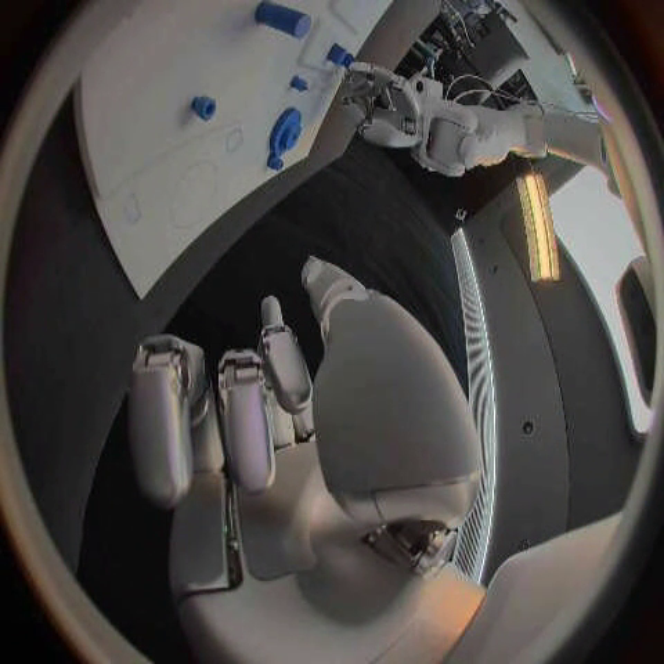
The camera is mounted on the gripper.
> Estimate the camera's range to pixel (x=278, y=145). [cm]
21.0 centimeters
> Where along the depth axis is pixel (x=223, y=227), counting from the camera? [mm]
262 millimeters
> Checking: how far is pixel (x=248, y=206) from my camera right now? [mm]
297 millimeters
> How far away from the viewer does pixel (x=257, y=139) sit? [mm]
175 millimeters
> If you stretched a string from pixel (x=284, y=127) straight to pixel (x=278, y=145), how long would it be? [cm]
2.5 centimeters
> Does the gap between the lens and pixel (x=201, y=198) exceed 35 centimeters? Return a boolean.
False
